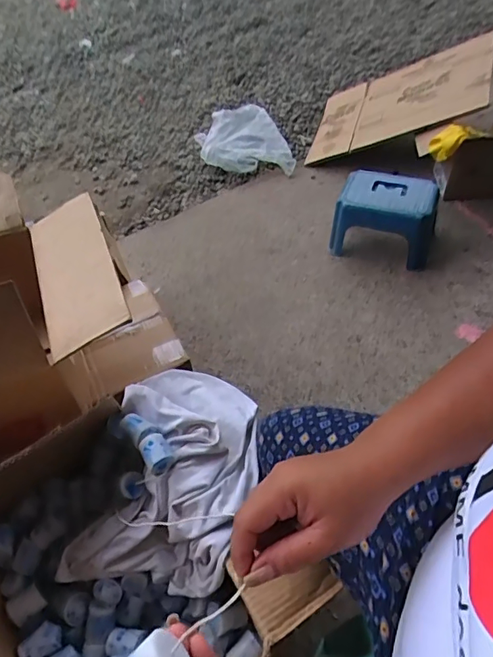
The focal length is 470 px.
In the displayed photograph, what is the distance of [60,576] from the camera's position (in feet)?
2.036

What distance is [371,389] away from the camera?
3.872 ft

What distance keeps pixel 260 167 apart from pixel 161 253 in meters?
0.503

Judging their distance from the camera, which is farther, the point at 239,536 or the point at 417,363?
the point at 417,363

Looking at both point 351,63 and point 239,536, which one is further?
point 351,63

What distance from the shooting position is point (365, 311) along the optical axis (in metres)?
1.311

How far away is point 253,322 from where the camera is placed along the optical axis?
1.350 meters

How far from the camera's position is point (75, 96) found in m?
2.178

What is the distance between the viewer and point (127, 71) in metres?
2.235

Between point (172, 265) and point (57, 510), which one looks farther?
point (172, 265)

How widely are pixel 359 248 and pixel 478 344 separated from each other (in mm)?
1107

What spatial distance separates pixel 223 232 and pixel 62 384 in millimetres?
1009

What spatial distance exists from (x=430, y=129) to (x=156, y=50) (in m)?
1.553

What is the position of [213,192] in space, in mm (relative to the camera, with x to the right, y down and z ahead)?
(-122, -509, 1776)

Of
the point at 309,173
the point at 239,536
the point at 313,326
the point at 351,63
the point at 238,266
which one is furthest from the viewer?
the point at 351,63

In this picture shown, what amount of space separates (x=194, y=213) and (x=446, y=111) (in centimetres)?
88.3

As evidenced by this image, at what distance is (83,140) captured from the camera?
6.421 feet

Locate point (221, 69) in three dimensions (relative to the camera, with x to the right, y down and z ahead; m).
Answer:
(-0.116, -1.216, 2.223)

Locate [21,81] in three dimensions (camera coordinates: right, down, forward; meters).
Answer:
(-1.151, -1.262, 2.424)

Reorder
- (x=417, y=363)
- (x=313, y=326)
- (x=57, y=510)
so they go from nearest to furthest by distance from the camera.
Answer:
(x=57, y=510), (x=417, y=363), (x=313, y=326)

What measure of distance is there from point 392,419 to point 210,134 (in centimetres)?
169.9

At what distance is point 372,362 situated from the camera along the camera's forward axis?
1.221 m

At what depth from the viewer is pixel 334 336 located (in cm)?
128.0
